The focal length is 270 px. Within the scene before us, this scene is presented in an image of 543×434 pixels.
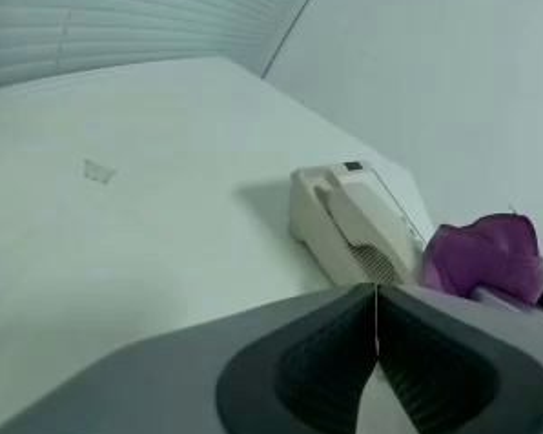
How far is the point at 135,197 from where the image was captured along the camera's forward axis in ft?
0.868

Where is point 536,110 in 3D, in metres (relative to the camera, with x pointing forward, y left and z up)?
(0.860, -1.285, 0.486)

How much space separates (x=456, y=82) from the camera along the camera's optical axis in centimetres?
93.3

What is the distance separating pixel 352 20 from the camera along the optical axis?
3.060 feet

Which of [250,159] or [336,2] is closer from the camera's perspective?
[250,159]

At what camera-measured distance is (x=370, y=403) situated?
19.5cm

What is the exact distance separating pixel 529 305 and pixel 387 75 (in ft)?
3.841

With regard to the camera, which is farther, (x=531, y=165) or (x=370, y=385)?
(x=531, y=165)

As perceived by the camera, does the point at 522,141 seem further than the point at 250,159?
Yes

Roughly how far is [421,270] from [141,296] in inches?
8.33

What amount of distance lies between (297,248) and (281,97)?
49.4 cm

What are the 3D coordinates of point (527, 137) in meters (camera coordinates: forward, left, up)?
(0.956, -1.287, 0.358)

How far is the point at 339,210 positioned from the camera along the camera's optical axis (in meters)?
0.249

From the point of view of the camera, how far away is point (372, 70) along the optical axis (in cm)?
103.2

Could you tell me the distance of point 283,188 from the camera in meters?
0.378

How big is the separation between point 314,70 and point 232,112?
0.813m

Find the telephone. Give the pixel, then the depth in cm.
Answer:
(352, 221), 24.0 cm

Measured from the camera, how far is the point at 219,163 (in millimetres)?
358

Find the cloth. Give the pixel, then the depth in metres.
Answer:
(487,259), 0.161 metres
